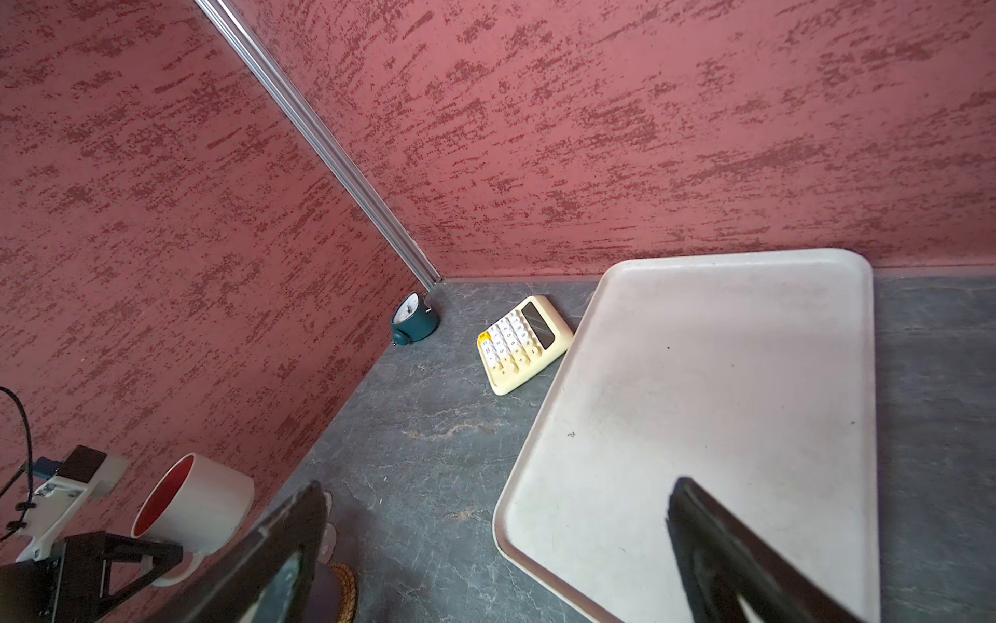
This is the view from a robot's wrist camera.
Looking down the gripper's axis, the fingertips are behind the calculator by 358 mm.
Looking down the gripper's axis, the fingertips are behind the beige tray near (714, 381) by 209 mm.
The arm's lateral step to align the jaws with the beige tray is 221 mm to the right.
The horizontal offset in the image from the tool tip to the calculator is 46 mm to the right.
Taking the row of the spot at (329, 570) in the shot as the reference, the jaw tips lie above it.
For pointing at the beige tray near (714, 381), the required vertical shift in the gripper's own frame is down.
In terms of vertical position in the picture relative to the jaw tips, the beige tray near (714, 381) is further up.
